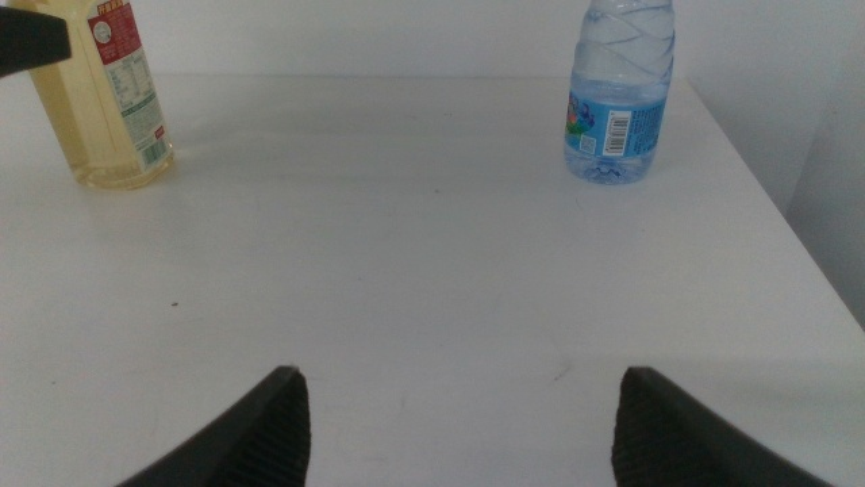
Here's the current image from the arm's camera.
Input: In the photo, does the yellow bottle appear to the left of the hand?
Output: Yes.
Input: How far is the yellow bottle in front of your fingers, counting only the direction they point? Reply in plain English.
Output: About 12.3 in along the axis.
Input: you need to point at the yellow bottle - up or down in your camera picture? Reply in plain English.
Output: Up from the camera's view.
